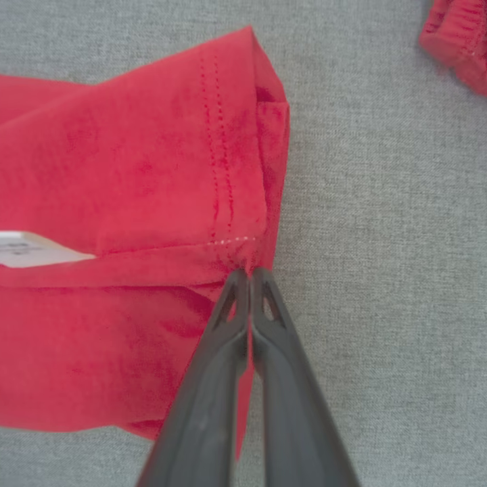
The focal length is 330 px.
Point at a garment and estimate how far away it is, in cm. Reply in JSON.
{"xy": [99, 168], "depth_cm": 11.5}
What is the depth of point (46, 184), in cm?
11.6
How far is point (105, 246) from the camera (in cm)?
11.6
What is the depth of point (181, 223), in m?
0.111
